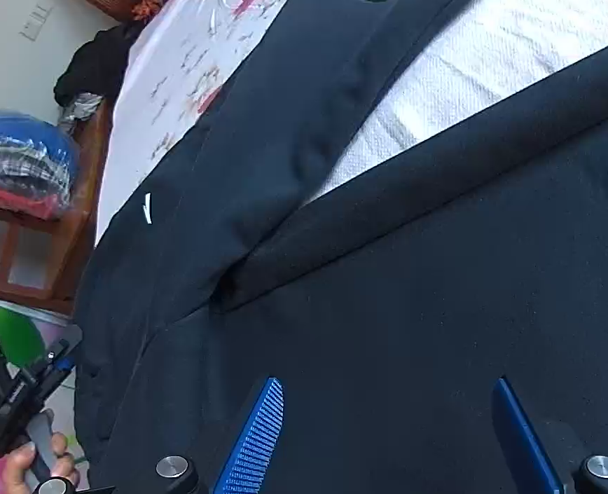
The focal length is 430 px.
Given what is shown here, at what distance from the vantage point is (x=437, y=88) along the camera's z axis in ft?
0.646

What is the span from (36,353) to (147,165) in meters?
1.105

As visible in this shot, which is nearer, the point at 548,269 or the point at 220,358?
the point at 548,269

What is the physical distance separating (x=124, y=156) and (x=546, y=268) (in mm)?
601

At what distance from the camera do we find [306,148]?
0.238 m

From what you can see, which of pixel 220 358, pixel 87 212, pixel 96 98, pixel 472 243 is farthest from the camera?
pixel 96 98

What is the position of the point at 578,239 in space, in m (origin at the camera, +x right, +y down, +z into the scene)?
(0.088, -0.004, 0.120)

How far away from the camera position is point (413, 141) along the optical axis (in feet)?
0.639

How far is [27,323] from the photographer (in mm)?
1250

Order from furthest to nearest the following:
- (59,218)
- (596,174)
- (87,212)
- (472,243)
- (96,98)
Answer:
(96,98) → (59,218) → (87,212) → (472,243) → (596,174)

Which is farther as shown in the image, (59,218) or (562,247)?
(59,218)

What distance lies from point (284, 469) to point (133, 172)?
0.443 m

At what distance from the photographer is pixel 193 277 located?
235mm

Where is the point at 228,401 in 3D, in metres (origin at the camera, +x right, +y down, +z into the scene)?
(-0.042, 0.080, 0.215)

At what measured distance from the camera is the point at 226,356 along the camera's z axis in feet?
0.751

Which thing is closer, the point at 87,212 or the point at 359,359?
the point at 359,359

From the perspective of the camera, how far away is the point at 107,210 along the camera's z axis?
0.552 m

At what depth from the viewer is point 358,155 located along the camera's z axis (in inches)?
8.53

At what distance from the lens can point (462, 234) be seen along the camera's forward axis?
15.4cm

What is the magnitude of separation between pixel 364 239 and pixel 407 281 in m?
0.031

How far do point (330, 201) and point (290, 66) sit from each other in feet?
0.328

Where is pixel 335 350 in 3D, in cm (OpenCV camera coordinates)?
(1.3, 4.4, 17.9)

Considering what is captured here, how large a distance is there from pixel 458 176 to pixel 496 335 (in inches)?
2.60
